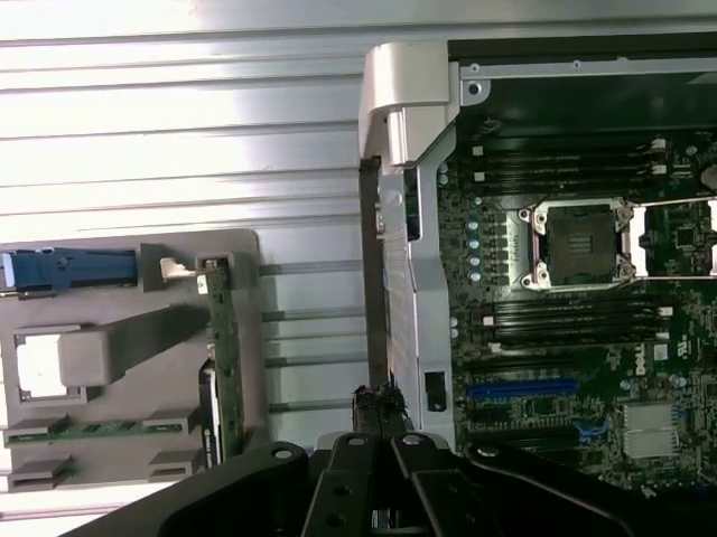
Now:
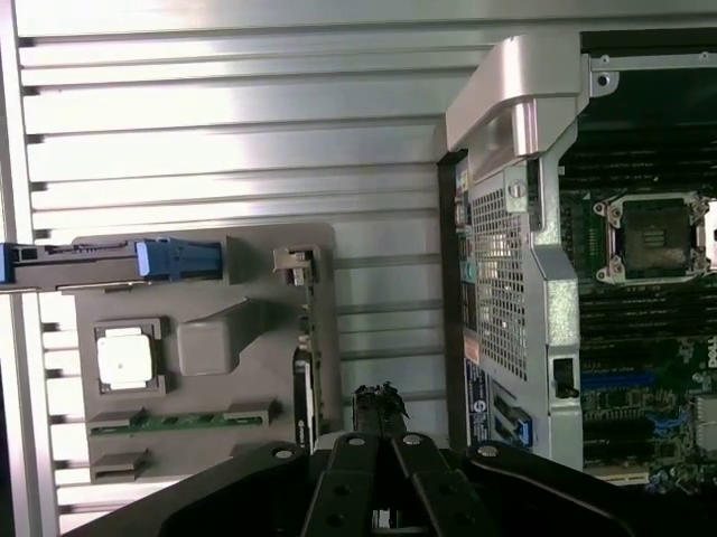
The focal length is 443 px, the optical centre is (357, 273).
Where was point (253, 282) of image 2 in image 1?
[172, 289]
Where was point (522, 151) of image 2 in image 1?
[397, 160]
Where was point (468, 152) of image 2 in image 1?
[381, 159]
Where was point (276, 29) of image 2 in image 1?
[199, 35]
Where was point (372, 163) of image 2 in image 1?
[296, 169]
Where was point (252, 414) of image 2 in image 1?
[172, 421]
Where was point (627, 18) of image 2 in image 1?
[554, 23]
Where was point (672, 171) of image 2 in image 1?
[598, 177]
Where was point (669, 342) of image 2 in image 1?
[596, 350]
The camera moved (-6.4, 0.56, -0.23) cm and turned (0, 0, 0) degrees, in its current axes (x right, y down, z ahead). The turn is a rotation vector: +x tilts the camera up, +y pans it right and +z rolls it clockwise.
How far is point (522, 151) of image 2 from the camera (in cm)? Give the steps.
Same point in image 1: (397, 160)
Lens distortion: small
Without the rotation = (397, 160) rotated by (0, 0, 0) degrees = (397, 160)
Shift in x = 397 - 522 = -125 px
Pixels from centre = 397 - 357 = 40 px
Depth = (focal length * move right - pixels from centre * move ahead) / shift = (443 * (-6.4) - 40 * (-0.23)) / (-125) = (-2835.2 - (-9.2)) / (-125) = -2826 / (-125) = 22.6 cm
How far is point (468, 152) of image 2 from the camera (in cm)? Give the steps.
Same point in image 1: (381, 159)
Lens distortion: small
Without the rotation = (381, 159) rotated by (0, 0, 0) degrees = (381, 159)
Shift in x = 381 - 468 = -87 px
Pixels from centre = 381 - 357 = 24 px
Depth = (focal length * move right - pixels from centre * move ahead) / shift = (443 * (-6.4) - 24 * (-0.23)) / (-87) = (-2835.2 - (-5.52)) / (-87) = -2829.68 / (-87) = 32.5 cm
